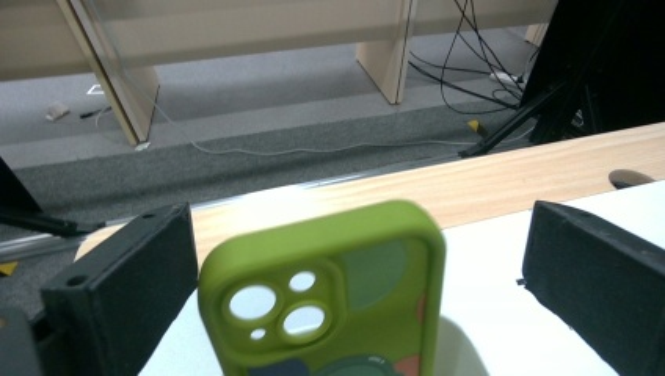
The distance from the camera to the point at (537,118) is 5 ft.
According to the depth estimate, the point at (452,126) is 5 ft from the camera.
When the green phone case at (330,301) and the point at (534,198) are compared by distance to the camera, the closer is the green phone case at (330,301).
